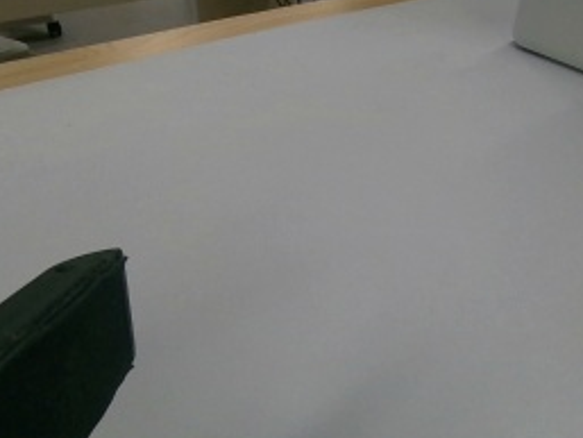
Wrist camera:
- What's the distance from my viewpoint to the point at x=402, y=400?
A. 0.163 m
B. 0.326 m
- A. 0.163 m
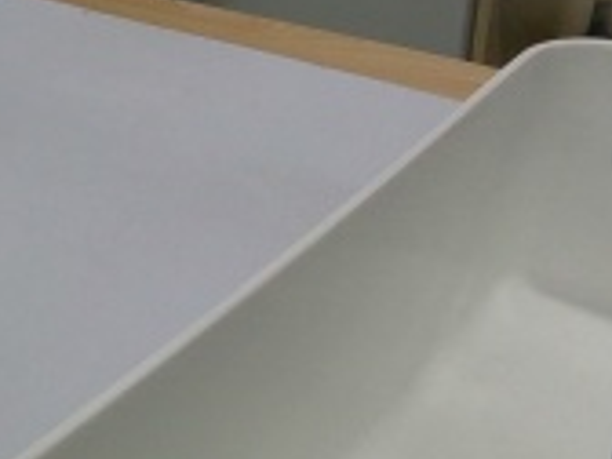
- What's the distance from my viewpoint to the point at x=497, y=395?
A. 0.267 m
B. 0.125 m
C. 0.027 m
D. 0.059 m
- A. 0.267 m
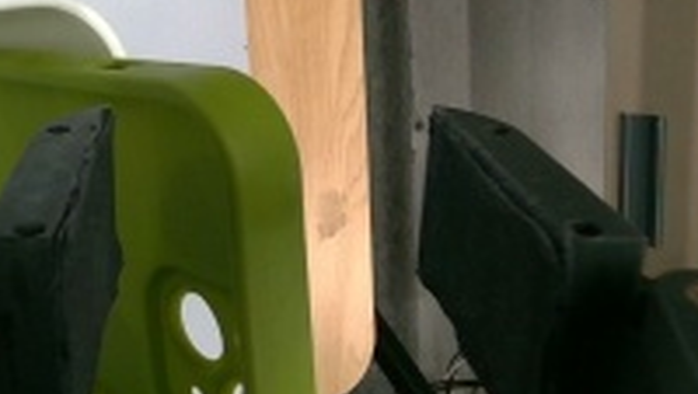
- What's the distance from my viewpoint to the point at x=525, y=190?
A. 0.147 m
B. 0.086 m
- B. 0.086 m
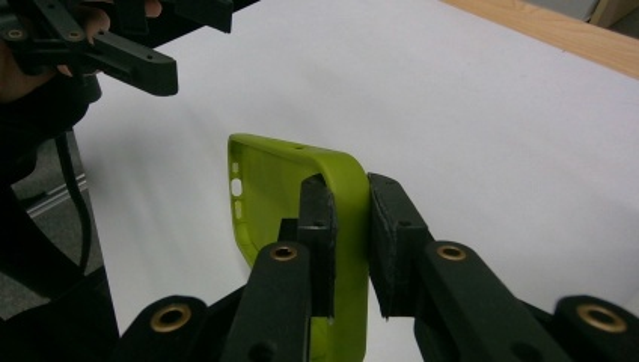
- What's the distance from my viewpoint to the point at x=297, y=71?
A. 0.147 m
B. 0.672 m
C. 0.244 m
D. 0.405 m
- D. 0.405 m
